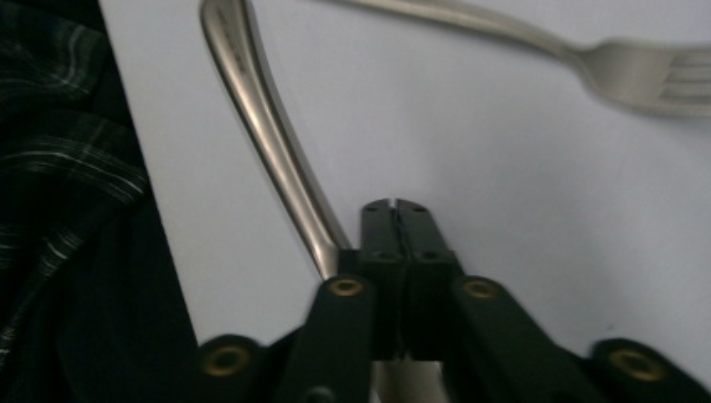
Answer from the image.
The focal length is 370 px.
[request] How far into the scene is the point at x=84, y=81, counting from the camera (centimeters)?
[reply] Somewhere near 22 cm.
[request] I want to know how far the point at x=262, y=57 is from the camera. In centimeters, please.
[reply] The depth is 12 cm.
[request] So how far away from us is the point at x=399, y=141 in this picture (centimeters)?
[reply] I'd estimate 11 cm.
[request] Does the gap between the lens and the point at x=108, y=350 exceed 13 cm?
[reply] yes
